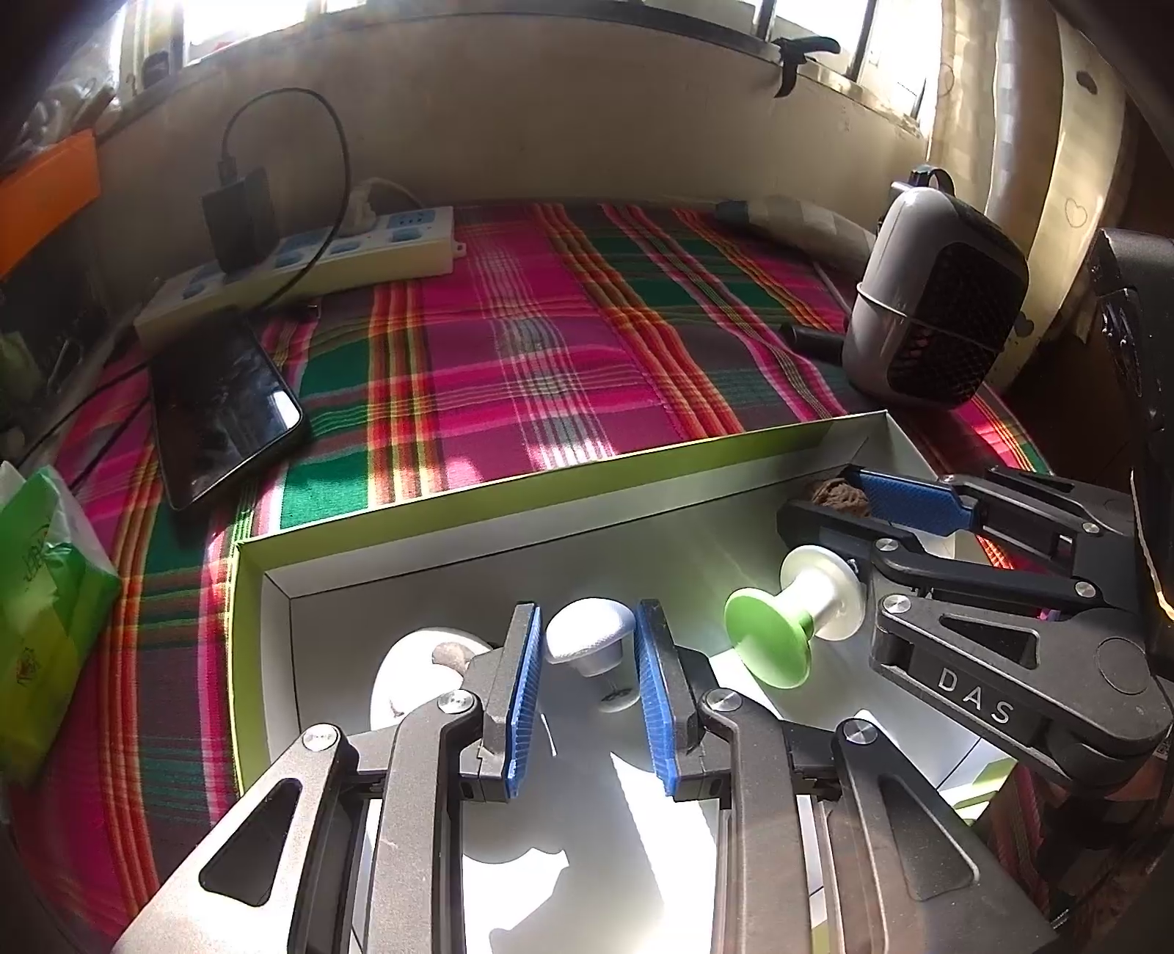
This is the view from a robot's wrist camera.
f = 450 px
**Question:** To decrease the gap between the white mushroom-shaped knob and the white power strip by moving only the white mushroom-shaped knob, do I sweep it right or left in the image?
**Answer:** left

**Question:** After applying np.flipud to the image, which would appear higher, the white power strip or the white mushroom-shaped knob?
**Answer:** the white mushroom-shaped knob

**Question:** If the robot turns its camera a little to the right, does the white power strip move toward the middle of the view?
**Answer:** no

**Question:** If you stuck a marker halfway between the dark phone and the white mushroom-shaped knob, which side of the marker would the white mushroom-shaped knob be on, right or left?
**Answer:** right

**Question:** When handing tools across in bottom-to-top image order, which of the white power strip or the dark phone passes over first?
**Answer:** the dark phone

**Question:** Which side border of the image, right or left, has more space between it and the dark phone?
**Answer:** right

